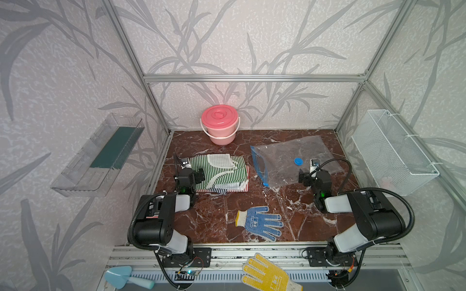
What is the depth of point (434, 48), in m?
0.640
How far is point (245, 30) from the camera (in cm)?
81.0
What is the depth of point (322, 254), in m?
0.750
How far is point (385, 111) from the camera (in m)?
0.811
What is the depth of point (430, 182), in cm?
64.5
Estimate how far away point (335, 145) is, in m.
1.153
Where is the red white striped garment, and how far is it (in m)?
(247, 169), 1.020 m
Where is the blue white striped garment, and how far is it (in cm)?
(221, 189), 92.0 cm
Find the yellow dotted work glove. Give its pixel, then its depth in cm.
(265, 275), 70.4 cm
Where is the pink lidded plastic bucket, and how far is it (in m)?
(220, 123), 1.010 m
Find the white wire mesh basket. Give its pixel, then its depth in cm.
(402, 167), 62.3 cm
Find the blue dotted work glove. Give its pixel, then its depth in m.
(254, 220), 0.848 m
